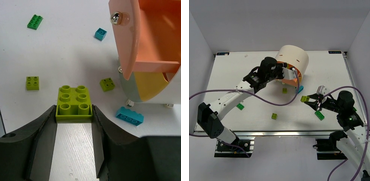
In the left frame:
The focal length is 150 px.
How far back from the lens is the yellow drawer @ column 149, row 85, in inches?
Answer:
Around 11.8 in.
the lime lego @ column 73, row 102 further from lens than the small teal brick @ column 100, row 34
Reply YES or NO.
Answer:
NO.
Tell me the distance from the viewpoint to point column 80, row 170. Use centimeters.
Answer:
Maybe 31.5 cm.
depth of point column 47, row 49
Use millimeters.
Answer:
Roughly 462 mm.
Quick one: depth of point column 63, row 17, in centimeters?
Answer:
Roughly 55.7 cm.
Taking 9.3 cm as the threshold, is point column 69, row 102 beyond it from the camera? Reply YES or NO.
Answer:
YES.
